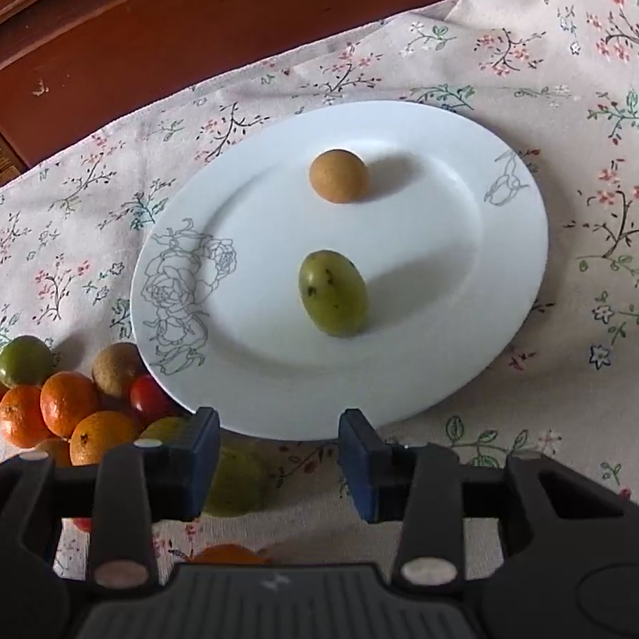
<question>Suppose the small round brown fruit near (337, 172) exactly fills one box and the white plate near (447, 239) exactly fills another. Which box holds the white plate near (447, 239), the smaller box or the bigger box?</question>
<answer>the bigger box</answer>
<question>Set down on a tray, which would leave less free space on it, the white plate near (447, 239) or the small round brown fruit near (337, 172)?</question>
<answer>the white plate</answer>
